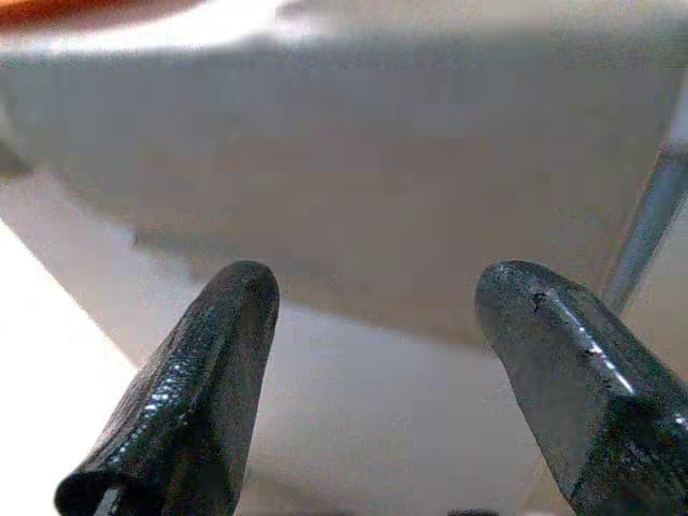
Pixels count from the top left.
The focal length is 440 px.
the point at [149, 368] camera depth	64 mm.
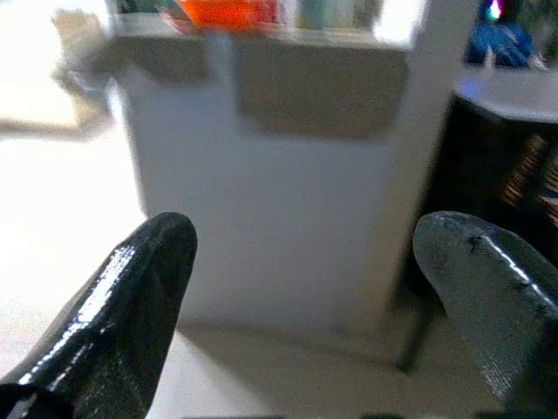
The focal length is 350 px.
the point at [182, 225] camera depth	93 mm.
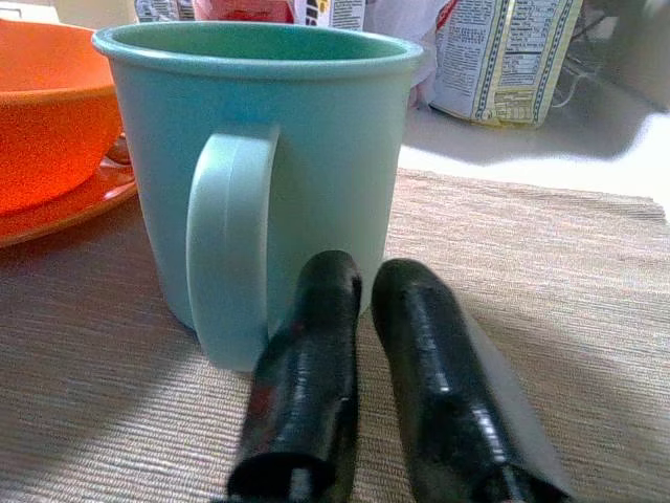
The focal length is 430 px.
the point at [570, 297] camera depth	153 mm.
